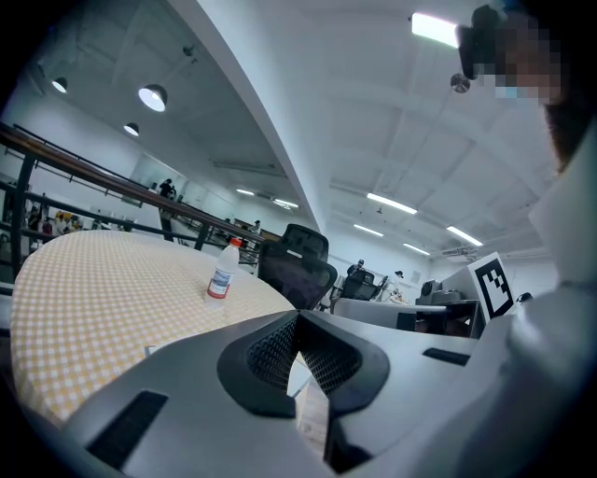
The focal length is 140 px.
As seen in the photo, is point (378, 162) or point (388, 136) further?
point (378, 162)

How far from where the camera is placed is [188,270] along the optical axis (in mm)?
515

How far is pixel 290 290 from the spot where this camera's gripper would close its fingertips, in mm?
803

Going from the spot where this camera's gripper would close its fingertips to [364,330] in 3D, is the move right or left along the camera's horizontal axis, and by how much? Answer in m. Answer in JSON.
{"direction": "right", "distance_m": 0.027}

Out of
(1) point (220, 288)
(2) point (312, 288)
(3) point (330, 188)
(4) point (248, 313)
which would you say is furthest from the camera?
(3) point (330, 188)

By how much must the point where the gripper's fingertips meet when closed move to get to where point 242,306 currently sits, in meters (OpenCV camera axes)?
(-0.209, 0.190, 0.352)

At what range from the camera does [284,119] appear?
54.39 inches

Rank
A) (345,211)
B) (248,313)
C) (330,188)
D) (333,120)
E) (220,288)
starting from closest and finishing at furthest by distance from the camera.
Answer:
(220,288) < (248,313) < (333,120) < (330,188) < (345,211)

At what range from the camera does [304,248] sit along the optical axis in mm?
793

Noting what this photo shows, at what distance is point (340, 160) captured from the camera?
3.285 metres

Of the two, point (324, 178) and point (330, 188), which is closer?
point (324, 178)

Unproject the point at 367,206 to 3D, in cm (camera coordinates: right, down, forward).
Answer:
(243.9, -115.2, 459.8)

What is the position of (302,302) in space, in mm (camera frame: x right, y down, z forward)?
(31, 394, 841)

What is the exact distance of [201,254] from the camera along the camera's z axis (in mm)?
796

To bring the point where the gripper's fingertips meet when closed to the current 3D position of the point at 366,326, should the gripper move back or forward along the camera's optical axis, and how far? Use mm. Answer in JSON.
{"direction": "back", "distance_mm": 42}

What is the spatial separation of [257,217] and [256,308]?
5722 millimetres

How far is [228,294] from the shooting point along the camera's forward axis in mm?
499

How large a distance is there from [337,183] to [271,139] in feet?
10.290

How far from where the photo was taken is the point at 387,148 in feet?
7.782

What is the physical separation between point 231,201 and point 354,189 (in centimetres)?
517.7

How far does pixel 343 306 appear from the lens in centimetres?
12.4

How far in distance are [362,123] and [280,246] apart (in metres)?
2.916

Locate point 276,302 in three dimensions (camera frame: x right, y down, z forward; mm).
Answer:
(-101, 301, 639)

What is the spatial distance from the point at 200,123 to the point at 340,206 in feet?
18.391

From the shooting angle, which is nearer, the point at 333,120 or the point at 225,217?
the point at 333,120

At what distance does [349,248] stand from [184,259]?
552.7 cm

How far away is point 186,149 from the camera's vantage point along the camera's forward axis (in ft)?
12.637
